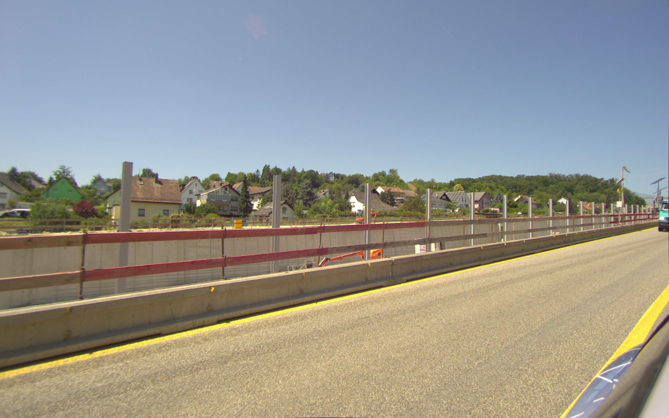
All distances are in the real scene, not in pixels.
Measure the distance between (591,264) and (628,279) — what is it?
7.01ft

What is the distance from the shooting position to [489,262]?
9.49 meters

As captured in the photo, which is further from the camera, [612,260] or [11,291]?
[11,291]

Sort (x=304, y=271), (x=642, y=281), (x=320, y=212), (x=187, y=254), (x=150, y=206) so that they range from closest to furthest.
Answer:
(x=642, y=281), (x=187, y=254), (x=304, y=271), (x=150, y=206), (x=320, y=212)

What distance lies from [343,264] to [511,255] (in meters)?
33.0

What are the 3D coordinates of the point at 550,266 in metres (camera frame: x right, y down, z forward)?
(5.64, 1.51, 8.85)

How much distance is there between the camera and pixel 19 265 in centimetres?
2407

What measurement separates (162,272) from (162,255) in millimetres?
1418

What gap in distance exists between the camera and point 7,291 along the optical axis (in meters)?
23.4

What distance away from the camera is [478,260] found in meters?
9.19

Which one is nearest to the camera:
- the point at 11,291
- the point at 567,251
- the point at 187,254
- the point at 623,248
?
the point at 567,251

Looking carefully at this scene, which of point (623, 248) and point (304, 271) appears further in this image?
point (304, 271)

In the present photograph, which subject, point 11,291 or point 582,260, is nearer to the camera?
point 582,260

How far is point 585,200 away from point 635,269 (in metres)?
37.0

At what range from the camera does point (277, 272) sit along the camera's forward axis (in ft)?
118

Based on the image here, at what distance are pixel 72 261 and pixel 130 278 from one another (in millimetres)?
4121

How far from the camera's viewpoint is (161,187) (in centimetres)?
6307

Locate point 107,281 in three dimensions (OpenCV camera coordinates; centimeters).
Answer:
(-1743, 580, 2706)

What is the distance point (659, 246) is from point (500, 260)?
28.7 feet

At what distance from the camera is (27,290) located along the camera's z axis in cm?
2402

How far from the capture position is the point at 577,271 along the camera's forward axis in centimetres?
812

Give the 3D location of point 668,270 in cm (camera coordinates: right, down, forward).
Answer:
(816, 152, 835)

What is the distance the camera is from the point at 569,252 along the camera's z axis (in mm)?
11722
